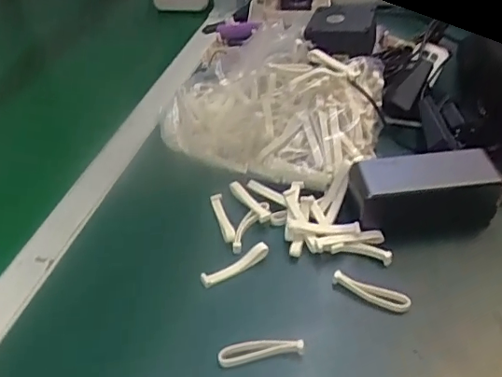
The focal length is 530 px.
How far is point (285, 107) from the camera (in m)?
0.55
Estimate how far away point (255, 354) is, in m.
0.40
